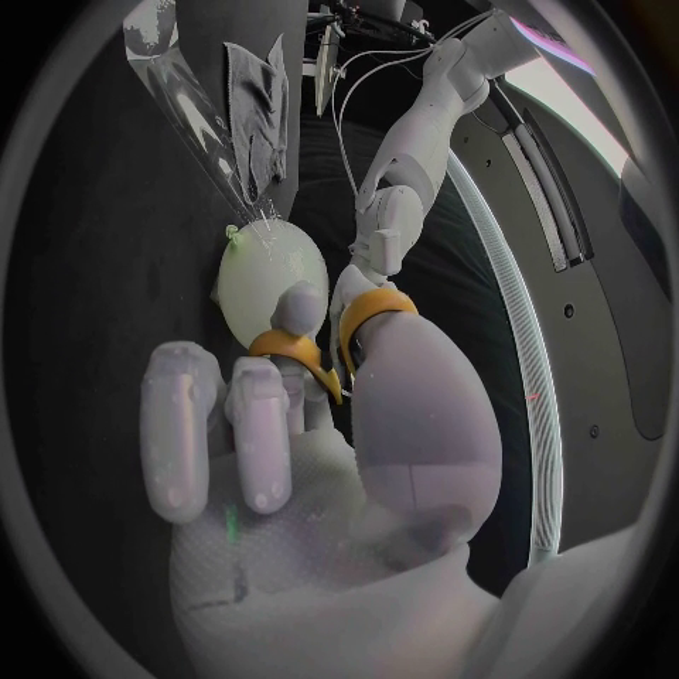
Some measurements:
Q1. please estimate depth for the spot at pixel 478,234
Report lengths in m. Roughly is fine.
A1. ~1.45m

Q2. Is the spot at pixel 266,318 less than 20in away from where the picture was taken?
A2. yes

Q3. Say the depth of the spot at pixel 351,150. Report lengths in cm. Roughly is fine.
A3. ~149cm

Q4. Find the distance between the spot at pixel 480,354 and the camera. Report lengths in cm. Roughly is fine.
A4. ~101cm

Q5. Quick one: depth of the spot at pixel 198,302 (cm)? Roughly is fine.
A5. ~20cm

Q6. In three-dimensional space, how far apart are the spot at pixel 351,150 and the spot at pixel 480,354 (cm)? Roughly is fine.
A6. ~178cm

